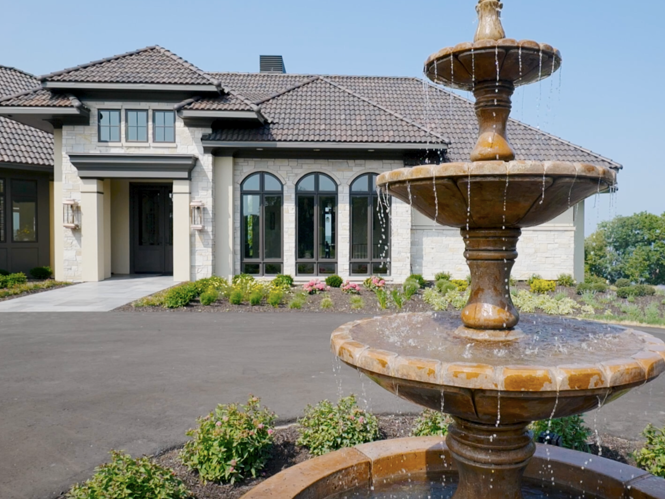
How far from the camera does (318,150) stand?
16.6 metres

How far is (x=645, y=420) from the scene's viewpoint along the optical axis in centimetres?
541

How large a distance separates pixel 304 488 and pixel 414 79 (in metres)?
20.9

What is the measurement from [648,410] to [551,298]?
29.1 ft

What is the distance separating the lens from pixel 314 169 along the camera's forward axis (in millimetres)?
16776

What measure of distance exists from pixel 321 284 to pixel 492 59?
12107 mm

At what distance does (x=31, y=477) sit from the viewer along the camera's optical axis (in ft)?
12.8

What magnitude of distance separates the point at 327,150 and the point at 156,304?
7445 millimetres

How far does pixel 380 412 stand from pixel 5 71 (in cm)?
2299

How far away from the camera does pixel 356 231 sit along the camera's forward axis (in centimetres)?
1698

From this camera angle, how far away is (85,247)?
16165 mm

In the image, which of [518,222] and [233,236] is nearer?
[518,222]

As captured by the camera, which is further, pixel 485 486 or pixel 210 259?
pixel 210 259

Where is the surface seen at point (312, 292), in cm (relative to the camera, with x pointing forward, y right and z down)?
(1476, -58, 123)

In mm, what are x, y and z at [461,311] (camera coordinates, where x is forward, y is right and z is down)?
(3500, 875, 420)

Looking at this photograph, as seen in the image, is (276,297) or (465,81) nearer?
(465,81)

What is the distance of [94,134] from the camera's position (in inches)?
635

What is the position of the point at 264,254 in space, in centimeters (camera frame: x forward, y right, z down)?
(1680, -221, 17)

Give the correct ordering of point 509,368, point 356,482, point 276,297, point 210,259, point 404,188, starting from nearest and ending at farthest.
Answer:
point 509,368 < point 404,188 < point 356,482 < point 276,297 < point 210,259

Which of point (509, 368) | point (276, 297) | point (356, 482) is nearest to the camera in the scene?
point (509, 368)

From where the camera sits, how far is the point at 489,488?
303 cm

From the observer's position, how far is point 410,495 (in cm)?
362

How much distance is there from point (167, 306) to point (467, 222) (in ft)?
33.7
